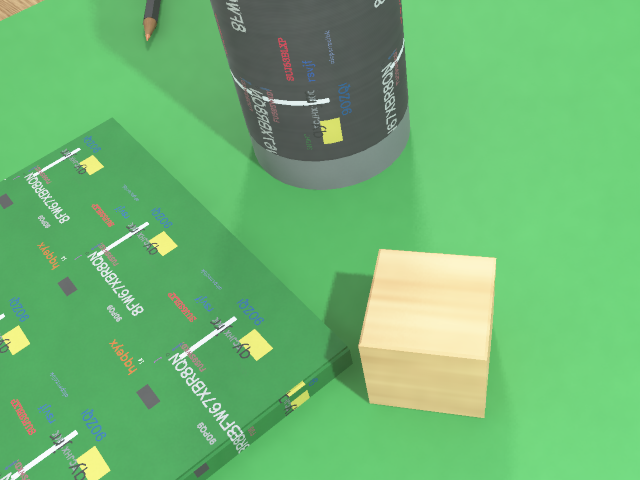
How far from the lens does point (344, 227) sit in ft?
0.871

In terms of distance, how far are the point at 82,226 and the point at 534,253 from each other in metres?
0.160

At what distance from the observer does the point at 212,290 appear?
24.4 cm

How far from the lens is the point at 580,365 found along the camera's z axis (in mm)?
218

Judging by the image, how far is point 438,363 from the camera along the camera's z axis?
0.634 ft

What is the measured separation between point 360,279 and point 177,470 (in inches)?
3.37

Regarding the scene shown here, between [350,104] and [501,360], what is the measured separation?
0.318ft

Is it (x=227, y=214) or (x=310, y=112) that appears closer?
(x=310, y=112)

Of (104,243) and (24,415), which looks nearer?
(24,415)

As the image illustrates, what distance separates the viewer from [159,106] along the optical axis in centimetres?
32.7

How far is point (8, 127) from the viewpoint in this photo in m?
0.333

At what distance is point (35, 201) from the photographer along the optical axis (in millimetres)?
285

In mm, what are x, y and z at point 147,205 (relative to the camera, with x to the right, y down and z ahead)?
(-64, -13, 274)

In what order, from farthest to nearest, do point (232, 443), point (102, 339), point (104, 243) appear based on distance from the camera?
point (104, 243), point (102, 339), point (232, 443)

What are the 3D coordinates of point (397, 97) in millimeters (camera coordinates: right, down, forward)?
(28, -51, 265)

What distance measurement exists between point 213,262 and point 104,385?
0.175ft

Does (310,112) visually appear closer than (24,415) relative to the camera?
No

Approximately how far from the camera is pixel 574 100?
290mm

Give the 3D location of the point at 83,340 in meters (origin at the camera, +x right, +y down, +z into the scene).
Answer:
(-0.076, 0.032, 0.239)

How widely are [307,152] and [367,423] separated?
0.326ft

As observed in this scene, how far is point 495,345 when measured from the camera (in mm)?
226

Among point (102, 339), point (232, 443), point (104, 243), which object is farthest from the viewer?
point (104, 243)

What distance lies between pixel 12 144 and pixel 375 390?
0.206 metres
